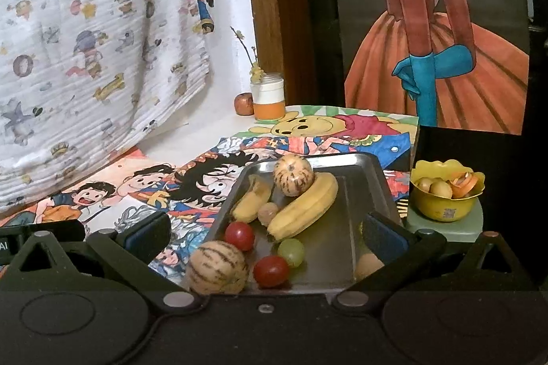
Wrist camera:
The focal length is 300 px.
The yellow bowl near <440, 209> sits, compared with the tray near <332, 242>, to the right in the photo.
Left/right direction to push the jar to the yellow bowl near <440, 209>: right.
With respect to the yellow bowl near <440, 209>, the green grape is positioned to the left in the frame.
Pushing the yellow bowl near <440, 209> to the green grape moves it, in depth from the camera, closer
